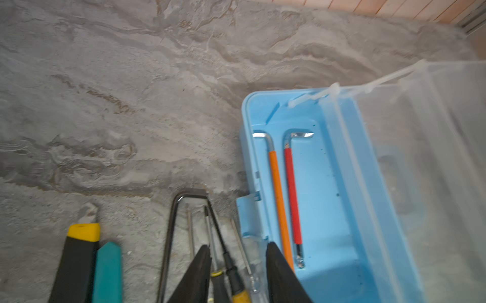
Input: If you slide a card upward over the picture from the bottom, which of the orange hex key at (279, 197) or the screwdrivers at (234, 281) disappears sooner?
Output: The screwdrivers
Input: Working leftmost-first in the camera view, which should be grasped before the other, the tool kit at (329, 210) or the screwdrivers at (234, 281)?
Output: The screwdrivers
Input: If the robot must leave behind whichever item appears nearer the bottom of the photo, which of the tool kit at (329, 210) or the screwdrivers at (234, 281) does it take?
Output: The tool kit
